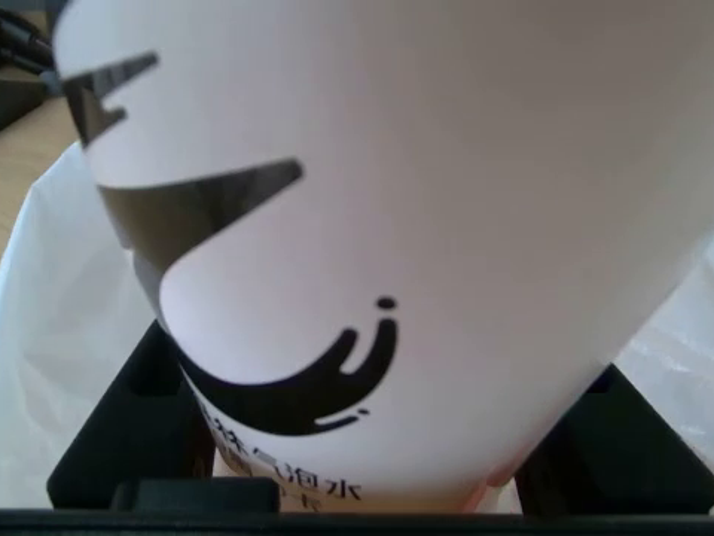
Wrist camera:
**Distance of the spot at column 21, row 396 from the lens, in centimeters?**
Approximately 10.8 centimeters.

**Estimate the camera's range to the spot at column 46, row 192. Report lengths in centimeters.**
Approximately 11.9 centimeters.

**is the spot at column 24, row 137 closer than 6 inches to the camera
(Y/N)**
N.

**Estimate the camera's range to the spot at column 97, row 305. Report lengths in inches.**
Approximately 5.3 inches.

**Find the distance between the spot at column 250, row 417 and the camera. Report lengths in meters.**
Approximately 0.066 meters.

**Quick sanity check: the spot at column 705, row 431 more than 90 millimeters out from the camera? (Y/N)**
Y.

